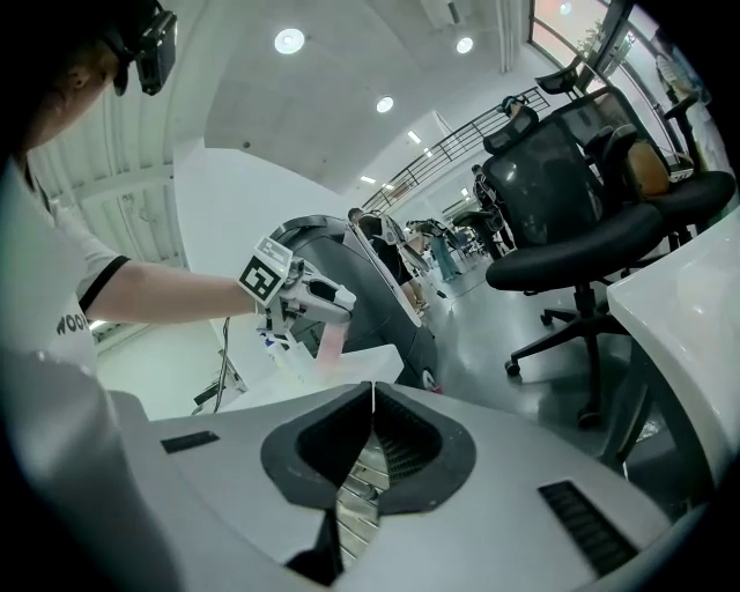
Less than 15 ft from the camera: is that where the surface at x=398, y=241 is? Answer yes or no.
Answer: Yes
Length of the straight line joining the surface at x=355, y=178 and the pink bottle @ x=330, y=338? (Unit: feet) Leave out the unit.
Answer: 21.6
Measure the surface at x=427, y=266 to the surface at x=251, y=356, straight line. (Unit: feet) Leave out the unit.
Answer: 6.6
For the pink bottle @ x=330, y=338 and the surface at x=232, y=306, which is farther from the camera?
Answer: pink bottle @ x=330, y=338
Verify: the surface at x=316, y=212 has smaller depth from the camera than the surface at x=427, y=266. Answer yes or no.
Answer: No
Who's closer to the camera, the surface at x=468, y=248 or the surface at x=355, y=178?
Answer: surface at x=468, y=248
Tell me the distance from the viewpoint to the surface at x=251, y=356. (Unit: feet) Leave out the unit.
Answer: 2.4
